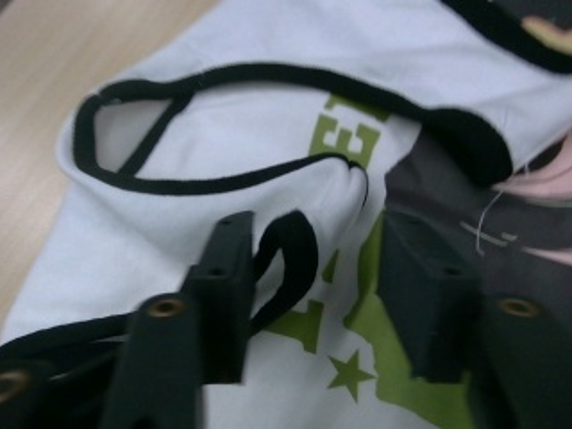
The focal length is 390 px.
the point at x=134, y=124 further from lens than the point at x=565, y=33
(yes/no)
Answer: Yes.
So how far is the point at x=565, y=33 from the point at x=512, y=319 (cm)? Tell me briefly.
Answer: Estimated: 12.2 centimetres.
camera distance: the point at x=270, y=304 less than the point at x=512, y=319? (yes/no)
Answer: No.
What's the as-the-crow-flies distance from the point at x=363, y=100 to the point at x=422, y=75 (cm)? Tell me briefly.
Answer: I get 2.5 centimetres.
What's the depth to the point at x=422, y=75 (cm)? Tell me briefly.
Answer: Its depth is about 14.5 centimetres.
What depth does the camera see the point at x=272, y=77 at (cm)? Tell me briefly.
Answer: Roughly 16.3 centimetres.
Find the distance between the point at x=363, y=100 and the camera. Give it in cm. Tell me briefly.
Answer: Close to 14.3 centimetres.
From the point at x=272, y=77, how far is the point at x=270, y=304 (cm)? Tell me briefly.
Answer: It comes to 9.7 centimetres.
